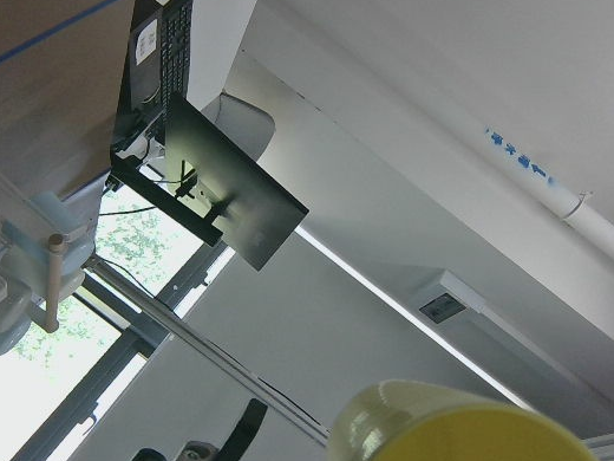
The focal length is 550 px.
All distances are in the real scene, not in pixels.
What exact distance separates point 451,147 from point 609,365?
1.21m

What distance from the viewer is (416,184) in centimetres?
233.9

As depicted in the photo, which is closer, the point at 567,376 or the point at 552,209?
the point at 552,209

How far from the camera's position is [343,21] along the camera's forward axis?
2.41 metres

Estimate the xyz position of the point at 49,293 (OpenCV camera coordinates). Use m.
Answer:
(-0.292, 0.072, 0.616)

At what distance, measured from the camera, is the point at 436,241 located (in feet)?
8.22

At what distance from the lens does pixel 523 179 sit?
2432 mm

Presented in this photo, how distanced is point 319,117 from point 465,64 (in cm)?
81.5

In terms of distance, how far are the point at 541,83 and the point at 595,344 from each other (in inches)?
46.89

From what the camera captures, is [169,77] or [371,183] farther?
[371,183]

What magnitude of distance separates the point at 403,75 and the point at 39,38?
2.02m

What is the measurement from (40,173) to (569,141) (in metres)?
2.48

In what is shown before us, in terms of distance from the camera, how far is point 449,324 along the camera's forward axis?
279.7cm

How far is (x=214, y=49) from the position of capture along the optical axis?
1411 mm

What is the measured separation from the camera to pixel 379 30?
2.66 metres

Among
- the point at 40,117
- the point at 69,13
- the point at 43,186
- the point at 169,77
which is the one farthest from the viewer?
the point at 169,77

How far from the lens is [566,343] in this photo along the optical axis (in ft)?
8.28

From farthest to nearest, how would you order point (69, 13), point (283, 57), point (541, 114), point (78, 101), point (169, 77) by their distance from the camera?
point (541, 114), point (283, 57), point (169, 77), point (78, 101), point (69, 13)

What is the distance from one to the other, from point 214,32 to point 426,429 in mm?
1264

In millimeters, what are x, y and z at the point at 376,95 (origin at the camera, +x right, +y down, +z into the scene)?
(308, -605, 2463)

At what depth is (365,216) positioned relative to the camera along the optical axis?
2644mm

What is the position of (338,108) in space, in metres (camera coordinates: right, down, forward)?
(0.134, -0.525, 2.362)

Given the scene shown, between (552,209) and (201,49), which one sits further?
(552,209)
